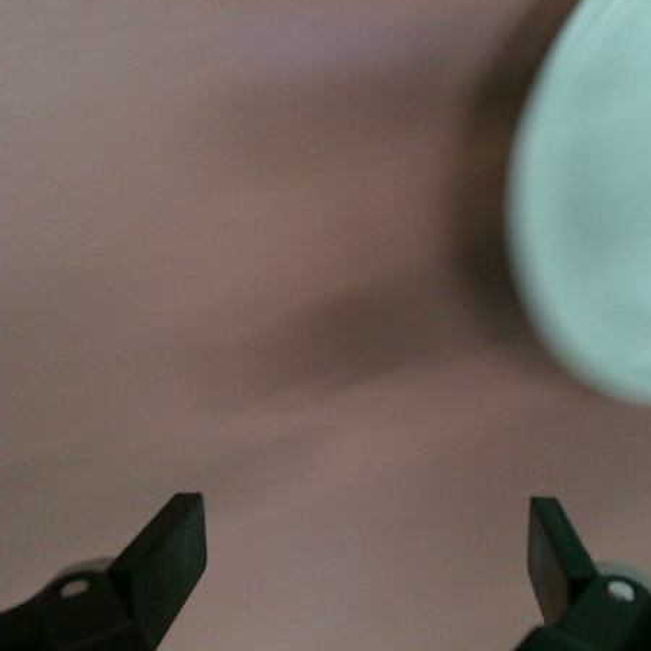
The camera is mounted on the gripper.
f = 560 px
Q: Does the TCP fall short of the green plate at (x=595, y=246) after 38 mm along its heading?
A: Yes.
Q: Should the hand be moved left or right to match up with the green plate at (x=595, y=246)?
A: Going by the photo, right.
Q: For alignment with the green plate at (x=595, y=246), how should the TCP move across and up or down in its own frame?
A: It's 87 mm to the right and 76 mm up.
